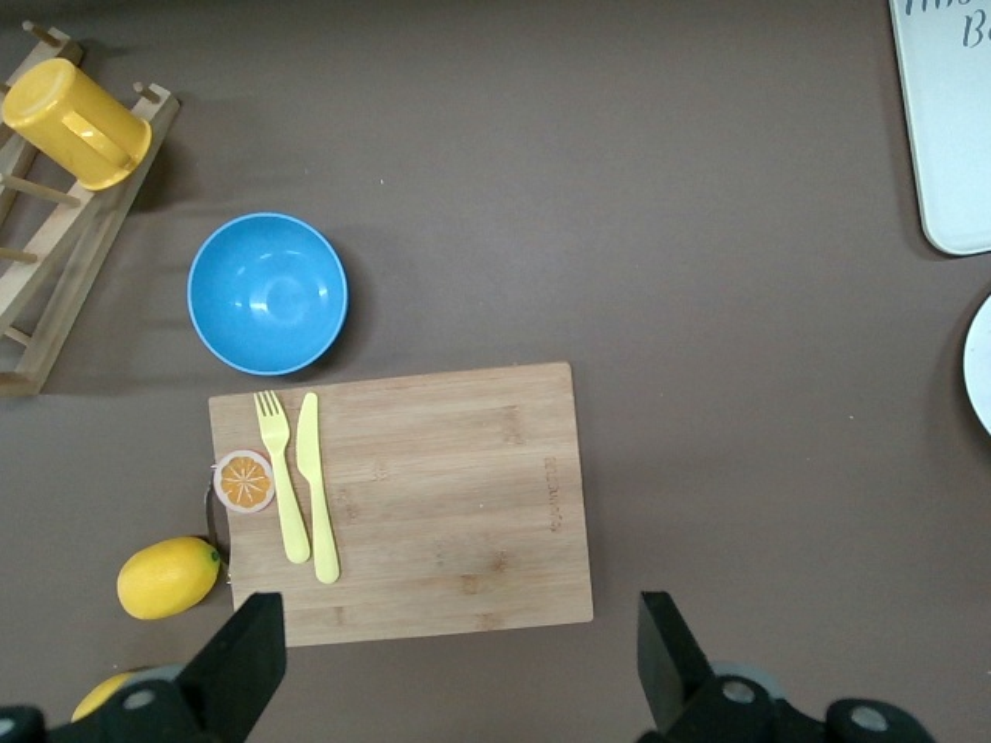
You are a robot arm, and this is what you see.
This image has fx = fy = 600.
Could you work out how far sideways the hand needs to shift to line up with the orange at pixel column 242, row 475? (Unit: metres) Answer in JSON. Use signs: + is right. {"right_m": -0.223}
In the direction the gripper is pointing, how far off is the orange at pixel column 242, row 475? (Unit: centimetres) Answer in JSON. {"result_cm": 37.1}
